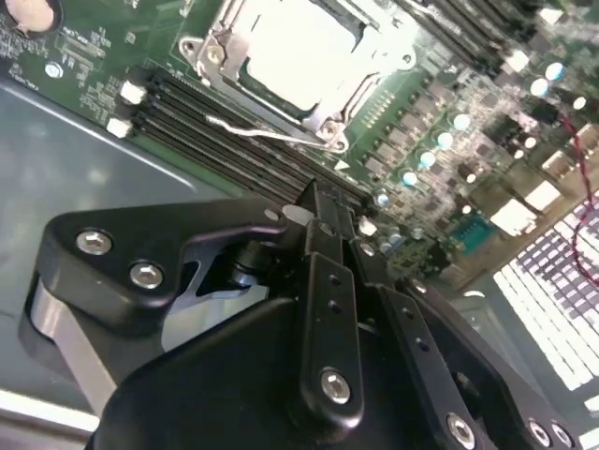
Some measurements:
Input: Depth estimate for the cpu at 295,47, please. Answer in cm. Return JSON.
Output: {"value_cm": 17.8}
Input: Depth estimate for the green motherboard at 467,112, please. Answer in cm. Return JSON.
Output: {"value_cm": 20.7}
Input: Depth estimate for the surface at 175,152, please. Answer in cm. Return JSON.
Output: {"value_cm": 21.2}
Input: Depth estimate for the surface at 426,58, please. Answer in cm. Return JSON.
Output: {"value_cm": 19.0}
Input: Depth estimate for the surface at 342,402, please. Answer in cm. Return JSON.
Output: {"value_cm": 6.2}
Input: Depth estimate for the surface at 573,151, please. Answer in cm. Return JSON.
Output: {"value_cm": 20.5}
